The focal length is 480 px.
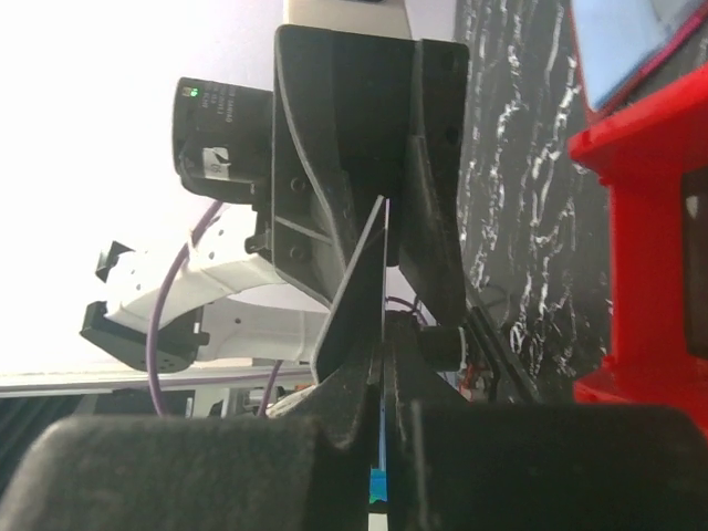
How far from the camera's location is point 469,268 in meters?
0.625

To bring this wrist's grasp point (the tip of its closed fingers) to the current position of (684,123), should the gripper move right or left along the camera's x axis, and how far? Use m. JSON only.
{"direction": "right", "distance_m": 0.105}

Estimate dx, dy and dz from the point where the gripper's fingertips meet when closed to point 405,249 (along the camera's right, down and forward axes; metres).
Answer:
(0.012, -0.027, 0.052)

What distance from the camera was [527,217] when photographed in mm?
442

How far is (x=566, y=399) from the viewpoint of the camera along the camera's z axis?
36.9 centimetres

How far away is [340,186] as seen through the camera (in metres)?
0.171

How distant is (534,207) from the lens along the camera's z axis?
16.80 inches

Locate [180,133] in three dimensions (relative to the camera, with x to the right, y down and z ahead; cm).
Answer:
(-9.2, -7.1, 26.6)

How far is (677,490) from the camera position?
0.093 feet

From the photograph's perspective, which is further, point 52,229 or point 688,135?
point 52,229

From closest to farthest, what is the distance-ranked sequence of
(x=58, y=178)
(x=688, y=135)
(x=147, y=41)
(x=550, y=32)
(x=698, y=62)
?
1. (x=688, y=135)
2. (x=698, y=62)
3. (x=550, y=32)
4. (x=147, y=41)
5. (x=58, y=178)

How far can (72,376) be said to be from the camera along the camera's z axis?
3.092 feet

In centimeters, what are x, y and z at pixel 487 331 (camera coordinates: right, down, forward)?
(15.7, 7.7, 55.2)

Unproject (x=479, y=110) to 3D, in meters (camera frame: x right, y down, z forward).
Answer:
(0.154, -0.190, 0.577)

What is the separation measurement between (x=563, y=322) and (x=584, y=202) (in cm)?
9.8

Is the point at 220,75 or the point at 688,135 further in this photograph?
the point at 220,75

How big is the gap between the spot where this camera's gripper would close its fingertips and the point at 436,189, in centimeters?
5.9

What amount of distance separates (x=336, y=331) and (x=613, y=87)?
0.263m

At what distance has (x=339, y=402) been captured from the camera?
84mm

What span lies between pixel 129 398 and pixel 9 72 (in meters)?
0.612

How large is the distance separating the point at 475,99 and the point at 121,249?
439mm

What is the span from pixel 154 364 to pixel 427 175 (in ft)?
1.225

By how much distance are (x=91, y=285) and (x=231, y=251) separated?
637 mm

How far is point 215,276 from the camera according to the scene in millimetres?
395

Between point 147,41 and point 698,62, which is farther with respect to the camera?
point 147,41

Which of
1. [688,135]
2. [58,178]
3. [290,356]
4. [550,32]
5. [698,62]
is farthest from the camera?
[58,178]

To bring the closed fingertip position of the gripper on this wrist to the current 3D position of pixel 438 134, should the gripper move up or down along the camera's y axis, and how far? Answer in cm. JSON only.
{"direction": "up", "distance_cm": 7.3}
